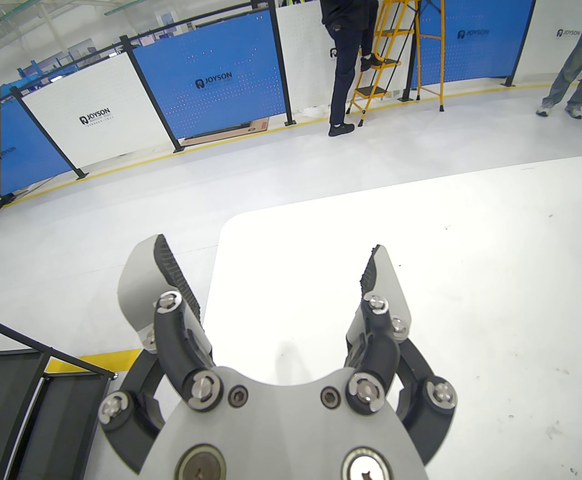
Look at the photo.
distance from camera to point (308, 47)?
Options: 209 cm | 415 cm
209 cm
How far from the camera would you say point (229, 94) is?
Options: 59 cm | 233 cm | 117 cm
233 cm
Which has more distance from the camera: point (89, 308) or point (61, 110)?
Options: point (89, 308) | point (61, 110)
point (61, 110)
I'd like the distance from the camera to point (337, 276).
Options: 31 cm | 15 cm | 142 cm | 67 cm
31 cm
What distance is point (258, 59) from the camera at?
Options: 213 cm | 452 cm
213 cm
From the viewpoint of this shot, is point (323, 44) under 110 cm away?
Options: Yes | No
No
